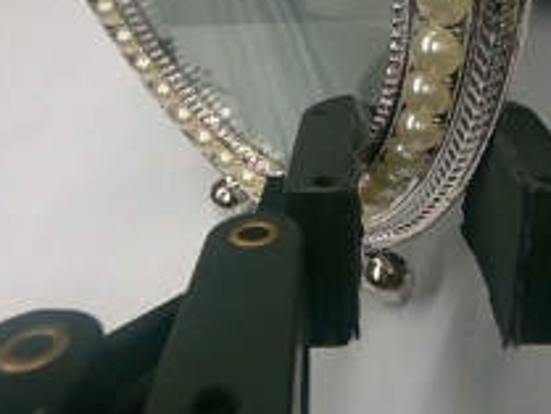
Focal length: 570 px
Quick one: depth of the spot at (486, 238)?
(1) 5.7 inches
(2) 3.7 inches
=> 2
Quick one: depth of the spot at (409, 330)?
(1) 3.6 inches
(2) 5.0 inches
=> 2
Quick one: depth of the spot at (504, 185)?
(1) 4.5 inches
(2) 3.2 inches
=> 2
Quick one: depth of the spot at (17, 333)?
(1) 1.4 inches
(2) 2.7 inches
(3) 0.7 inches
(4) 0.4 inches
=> 2
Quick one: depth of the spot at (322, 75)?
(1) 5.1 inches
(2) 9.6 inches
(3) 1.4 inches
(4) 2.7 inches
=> 1
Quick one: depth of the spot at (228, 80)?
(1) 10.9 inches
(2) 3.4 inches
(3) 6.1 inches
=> 3
